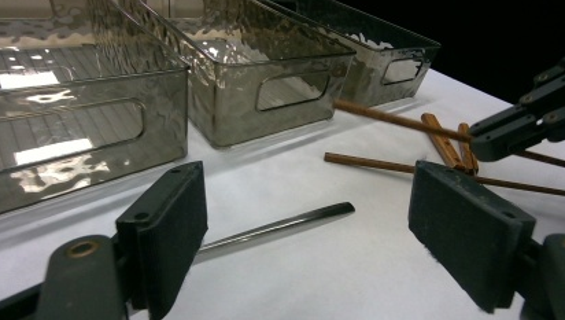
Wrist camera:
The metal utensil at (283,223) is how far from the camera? 205 mm.
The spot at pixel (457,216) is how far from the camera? 78 mm.
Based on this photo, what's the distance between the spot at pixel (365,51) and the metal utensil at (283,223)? 216 mm.
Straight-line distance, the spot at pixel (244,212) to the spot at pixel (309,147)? 105 mm.
